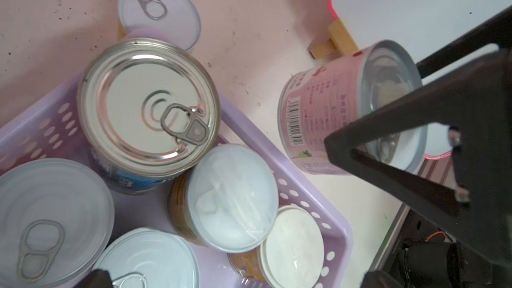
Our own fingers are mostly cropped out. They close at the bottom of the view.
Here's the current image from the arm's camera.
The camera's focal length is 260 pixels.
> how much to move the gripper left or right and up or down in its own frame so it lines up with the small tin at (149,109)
5.4 centimeters to the left / 2.8 centimeters up.
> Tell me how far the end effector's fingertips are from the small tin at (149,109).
10.9 centimeters.
